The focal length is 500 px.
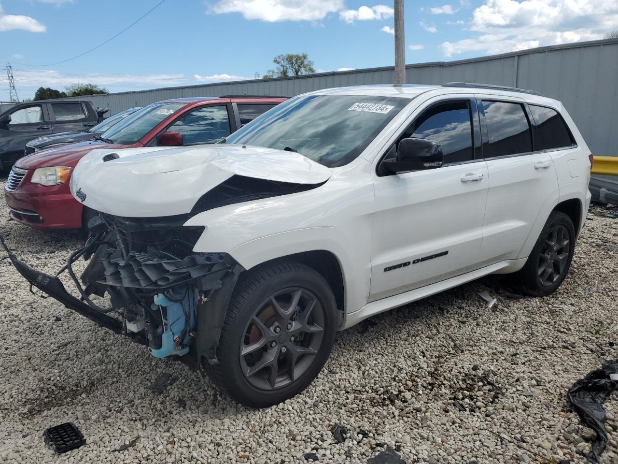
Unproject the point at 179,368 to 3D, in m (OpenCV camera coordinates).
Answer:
(-0.88, 0.92, 3.36)

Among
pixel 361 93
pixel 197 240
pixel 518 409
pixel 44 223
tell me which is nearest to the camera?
pixel 197 240

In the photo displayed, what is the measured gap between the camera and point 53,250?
602cm

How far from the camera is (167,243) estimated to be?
2.68m

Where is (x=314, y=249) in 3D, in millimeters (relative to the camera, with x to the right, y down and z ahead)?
(31, 96, 2770)

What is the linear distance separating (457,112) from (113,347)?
3074 mm

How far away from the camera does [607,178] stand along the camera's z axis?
8344 mm

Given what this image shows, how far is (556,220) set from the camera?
14.4 feet

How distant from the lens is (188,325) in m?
2.55

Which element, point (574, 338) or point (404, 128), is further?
point (574, 338)

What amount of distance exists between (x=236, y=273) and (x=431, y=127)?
1.82 m

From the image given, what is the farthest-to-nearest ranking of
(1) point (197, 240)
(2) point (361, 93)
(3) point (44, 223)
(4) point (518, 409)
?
(3) point (44, 223)
(2) point (361, 93)
(4) point (518, 409)
(1) point (197, 240)

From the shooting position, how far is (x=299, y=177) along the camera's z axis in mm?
2811

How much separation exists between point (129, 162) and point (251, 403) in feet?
5.13

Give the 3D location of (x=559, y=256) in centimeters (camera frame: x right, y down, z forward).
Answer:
(233, 23, 459)

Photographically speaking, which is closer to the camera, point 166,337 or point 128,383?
point 166,337

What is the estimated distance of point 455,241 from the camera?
3559 mm

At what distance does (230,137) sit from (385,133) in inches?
59.3

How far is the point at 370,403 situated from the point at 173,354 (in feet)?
3.98

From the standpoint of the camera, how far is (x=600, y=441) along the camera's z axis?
2652 millimetres

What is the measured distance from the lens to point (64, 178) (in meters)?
5.76

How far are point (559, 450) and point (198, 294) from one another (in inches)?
81.1

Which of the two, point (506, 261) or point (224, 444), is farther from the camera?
point (506, 261)
